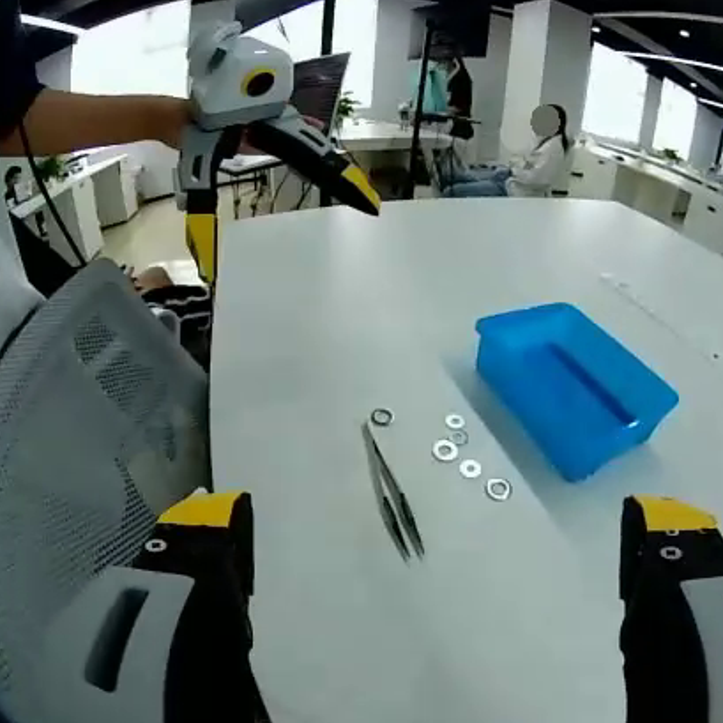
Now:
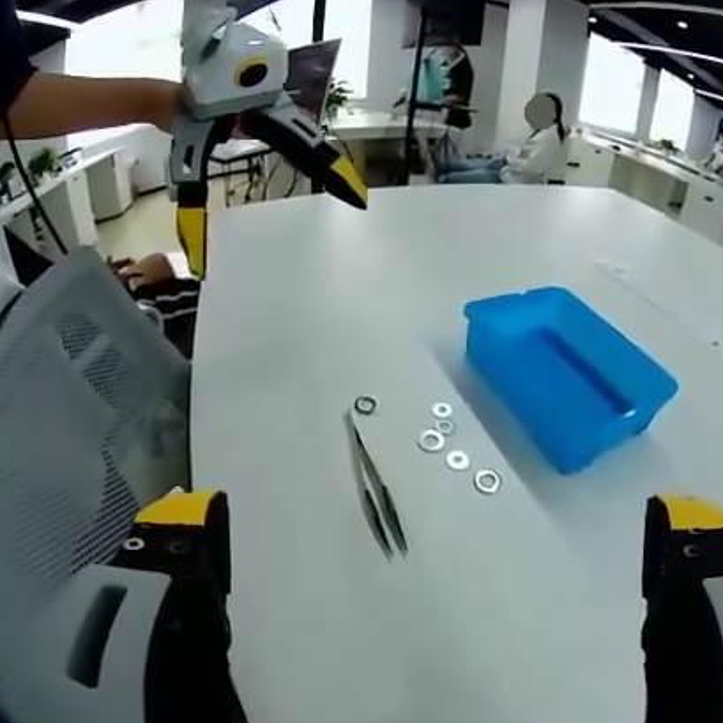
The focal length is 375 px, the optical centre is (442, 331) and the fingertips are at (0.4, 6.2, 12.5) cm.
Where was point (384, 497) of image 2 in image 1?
[402, 504]
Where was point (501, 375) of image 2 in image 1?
[510, 388]
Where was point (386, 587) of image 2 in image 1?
[401, 590]
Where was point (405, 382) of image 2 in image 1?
[419, 395]
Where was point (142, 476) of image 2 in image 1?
[154, 480]
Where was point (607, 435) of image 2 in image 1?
[611, 445]
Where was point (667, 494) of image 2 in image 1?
[644, 494]
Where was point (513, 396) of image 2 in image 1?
[522, 408]
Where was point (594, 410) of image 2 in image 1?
[599, 422]
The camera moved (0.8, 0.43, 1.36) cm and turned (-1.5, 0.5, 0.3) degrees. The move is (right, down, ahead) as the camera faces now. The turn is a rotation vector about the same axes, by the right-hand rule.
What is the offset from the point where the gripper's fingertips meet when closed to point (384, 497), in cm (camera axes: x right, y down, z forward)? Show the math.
In image 1: (402, 504)
Lens distortion: too large to triangulate
Estimated depth ≈ 22.8 cm
Right of the camera ≈ -3.8 cm
Down from the camera ≈ 10.9 cm
Offset = (right, down, depth) - fingertips = (-3.8, 10.9, 22.8) - (0.4, 6.2, 12.5) = (-4.2, 4.7, 10.3) cm
Between the fingers? no
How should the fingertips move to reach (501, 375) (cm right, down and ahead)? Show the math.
In image 1: (510, 388)
Lens distortion: small
Without the rotation = (510, 388) rotated by (1.5, -0.5, -0.3) degrees = (507, 378)
Disparity in x = 507 - 501 = 6 px, too small to triangulate
Estimated depth ≈ 30.3 cm
Right of the camera = (x - centre x) × depth / focal length = (501 - 442) × 30.3 / 375 = 4.8 cm
Down from the camera = (y - centre y) × depth / focal length = (375 - 331) × 30.3 / 375 = 3.6 cm
Offset = (right, down, depth) - fingertips = (4.8, 3.6, 30.3) - (0.4, 6.2, 12.5) = (4.4, -2.6, 17.8) cm
Between the fingers? no
